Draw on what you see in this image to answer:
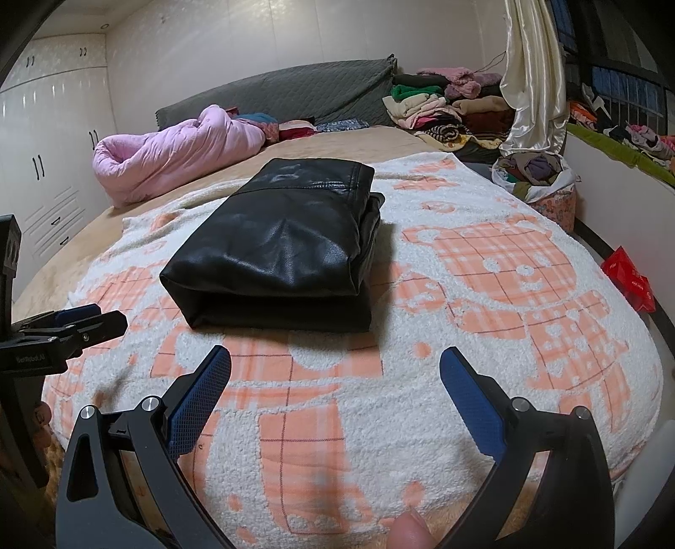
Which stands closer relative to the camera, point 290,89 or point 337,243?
point 337,243

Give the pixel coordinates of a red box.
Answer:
[629,279]

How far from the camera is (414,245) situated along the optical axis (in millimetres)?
325

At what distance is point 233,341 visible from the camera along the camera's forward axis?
24.0 cm

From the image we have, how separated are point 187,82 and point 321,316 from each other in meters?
2.731

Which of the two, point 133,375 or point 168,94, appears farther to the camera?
point 168,94

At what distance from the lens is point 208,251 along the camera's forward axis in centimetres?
22.6

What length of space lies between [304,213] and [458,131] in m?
1.581

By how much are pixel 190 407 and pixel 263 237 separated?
18.0cm

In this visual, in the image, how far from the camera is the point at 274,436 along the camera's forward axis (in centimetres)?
16.2

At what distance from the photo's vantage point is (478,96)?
3.971 ft

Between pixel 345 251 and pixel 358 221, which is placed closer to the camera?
pixel 345 251

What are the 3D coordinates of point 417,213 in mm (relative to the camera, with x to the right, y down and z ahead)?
(135, -105, 407)

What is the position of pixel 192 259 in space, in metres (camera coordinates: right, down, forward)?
(-0.138, -0.017, 0.222)

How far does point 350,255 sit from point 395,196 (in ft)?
1.094

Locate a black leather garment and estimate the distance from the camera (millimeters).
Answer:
(279, 249), 216 millimeters

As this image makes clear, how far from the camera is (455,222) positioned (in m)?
0.370

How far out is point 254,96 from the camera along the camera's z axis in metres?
1.673

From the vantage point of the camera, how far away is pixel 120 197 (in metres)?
0.932

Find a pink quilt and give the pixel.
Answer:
[177,152]
